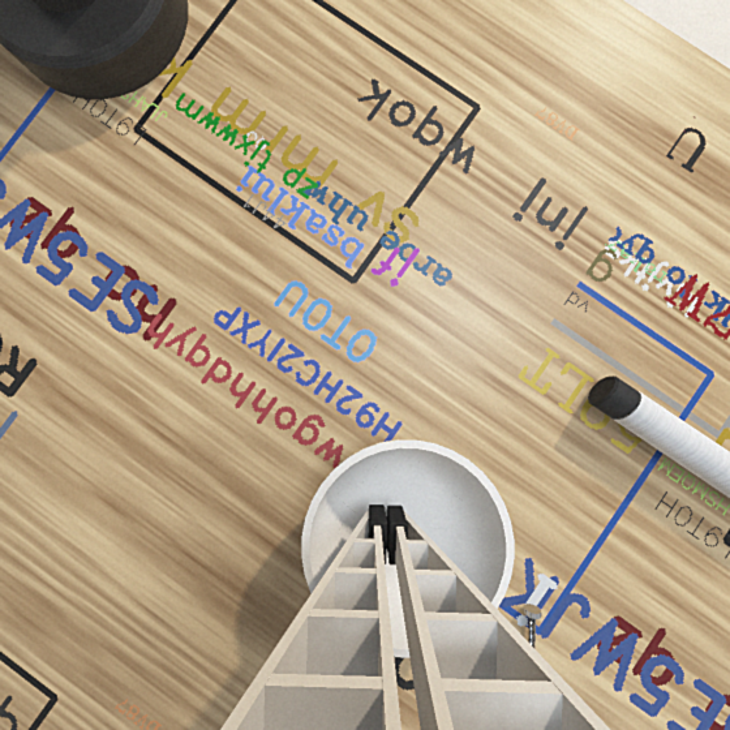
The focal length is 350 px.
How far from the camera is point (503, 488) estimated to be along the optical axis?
0.531ft

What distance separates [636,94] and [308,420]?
226 mm

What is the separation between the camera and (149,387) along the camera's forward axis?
0.165 meters

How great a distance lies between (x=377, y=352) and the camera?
0.542 ft

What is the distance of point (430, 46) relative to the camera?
0.565 feet

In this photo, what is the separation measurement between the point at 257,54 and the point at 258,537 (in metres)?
0.236

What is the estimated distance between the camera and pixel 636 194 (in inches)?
6.61

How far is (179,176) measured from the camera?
170mm

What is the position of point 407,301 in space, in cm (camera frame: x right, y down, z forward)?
(2.0, -3.0, 16.6)

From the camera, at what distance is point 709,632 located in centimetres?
15.8

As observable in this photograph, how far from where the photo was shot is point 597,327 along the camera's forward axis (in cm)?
16.5

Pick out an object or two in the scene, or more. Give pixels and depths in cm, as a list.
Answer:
- bolt [532,614]: 15.3 cm
- bowl [434,505]: 15.8 cm
- marker [662,430]: 14.7 cm

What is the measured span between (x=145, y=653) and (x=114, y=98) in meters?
0.267

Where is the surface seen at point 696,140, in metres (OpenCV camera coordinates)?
(0.162, -0.110, 0.169)

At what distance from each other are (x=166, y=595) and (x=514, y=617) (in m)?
0.161
